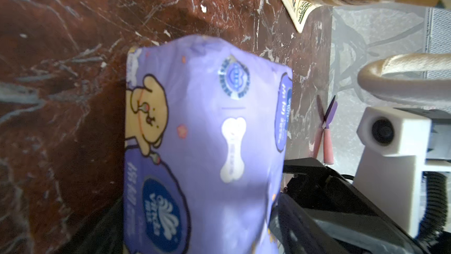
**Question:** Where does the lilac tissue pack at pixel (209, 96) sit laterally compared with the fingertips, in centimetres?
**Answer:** 0.2 cm right

